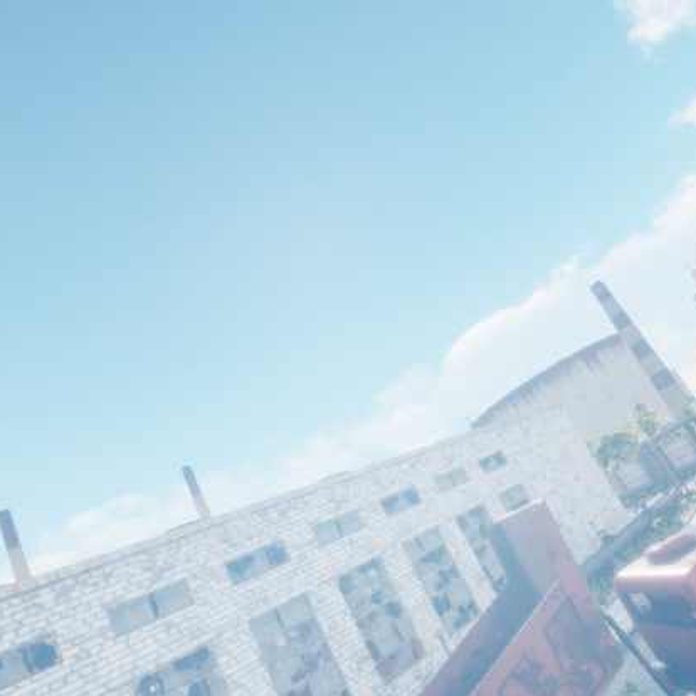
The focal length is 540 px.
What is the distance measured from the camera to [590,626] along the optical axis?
7519 millimetres

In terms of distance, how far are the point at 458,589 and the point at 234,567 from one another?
15.8 m

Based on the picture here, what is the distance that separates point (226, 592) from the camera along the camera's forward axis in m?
21.2

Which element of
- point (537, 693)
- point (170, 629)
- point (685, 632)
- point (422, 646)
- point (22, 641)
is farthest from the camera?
point (422, 646)

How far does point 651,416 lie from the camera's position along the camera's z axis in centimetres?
5520

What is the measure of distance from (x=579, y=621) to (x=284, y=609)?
3625cm

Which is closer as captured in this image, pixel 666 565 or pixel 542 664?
pixel 542 664

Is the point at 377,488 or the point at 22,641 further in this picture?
the point at 377,488

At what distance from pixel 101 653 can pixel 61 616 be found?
1.84m

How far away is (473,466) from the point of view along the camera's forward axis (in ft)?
109

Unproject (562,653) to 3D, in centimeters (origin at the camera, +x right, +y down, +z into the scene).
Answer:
(325, 464, 741)

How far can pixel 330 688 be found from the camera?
3385 cm

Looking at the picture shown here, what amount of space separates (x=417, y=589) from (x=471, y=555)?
15.2 ft

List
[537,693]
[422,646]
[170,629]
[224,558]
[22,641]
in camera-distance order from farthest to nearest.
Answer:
1. [422,646]
2. [224,558]
3. [170,629]
4. [22,641]
5. [537,693]

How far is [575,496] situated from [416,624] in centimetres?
1847

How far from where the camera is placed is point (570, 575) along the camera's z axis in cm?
784

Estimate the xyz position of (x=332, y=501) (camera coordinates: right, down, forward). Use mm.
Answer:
(-696, 7813, 26263)

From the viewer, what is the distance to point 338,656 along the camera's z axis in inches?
855

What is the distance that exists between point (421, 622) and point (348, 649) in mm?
4297

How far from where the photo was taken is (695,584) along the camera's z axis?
785cm

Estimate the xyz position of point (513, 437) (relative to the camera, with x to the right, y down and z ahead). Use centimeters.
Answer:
(1198, 664, 3710)

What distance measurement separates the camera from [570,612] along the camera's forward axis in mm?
7643

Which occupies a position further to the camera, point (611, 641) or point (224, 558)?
point (224, 558)
